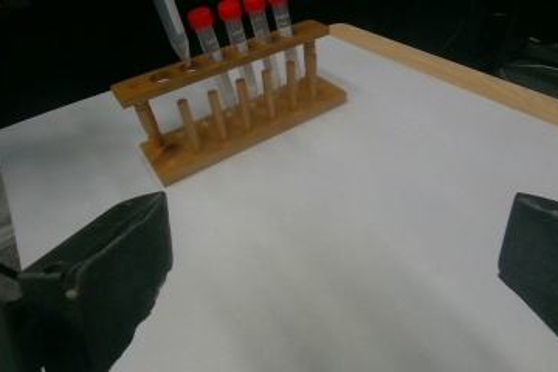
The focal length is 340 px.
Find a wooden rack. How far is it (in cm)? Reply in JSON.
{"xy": [180, 151], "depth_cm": 35.1}
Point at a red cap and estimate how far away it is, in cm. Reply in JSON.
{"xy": [200, 19], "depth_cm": 29.8}
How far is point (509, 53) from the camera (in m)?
1.56
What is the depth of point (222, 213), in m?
0.30
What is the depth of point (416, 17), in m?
1.41
